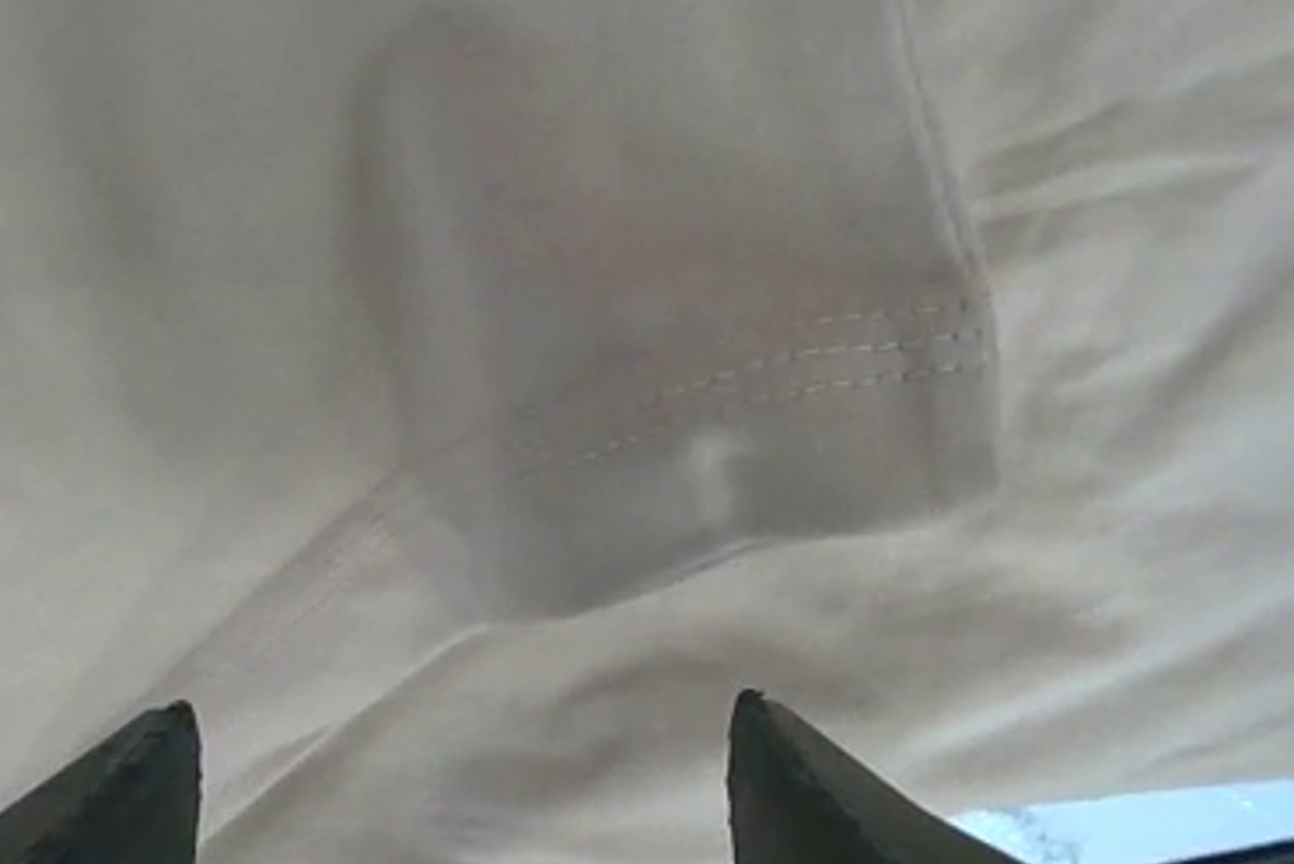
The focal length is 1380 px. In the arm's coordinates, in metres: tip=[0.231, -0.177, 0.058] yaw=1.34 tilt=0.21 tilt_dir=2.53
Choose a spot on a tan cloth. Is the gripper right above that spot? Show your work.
Tan cloth: pixel (449, 257)
Spot straight below the gripper: (434, 483)
Gap right in the image ≈ 0.002 m
Gap up in the image ≈ 0.033 m
Image right, in the arm's axes = (cos(yaw), sin(yaw)) = (cos(1.34), sin(1.34)) = (0.229, 0.973)
Image up, in the arm's axes = (-sin(yaw), cos(yaw)) = (-0.973, 0.229)
Move = gap right × image right + gap up × image up = 0.002 × (0.229, 0.973) + 0.033 × (-0.973, 0.229) = (-0.032, 0.010) m
New position = tip + move = (0.231, -0.177) + (-0.032, 0.010) = (0.199, -0.167) m
Length of the move = √((-0.032)² + 0.010²) = 0.034 m
Lined up (within 0.02 m)? 0.034 ≥ 0.02, so no
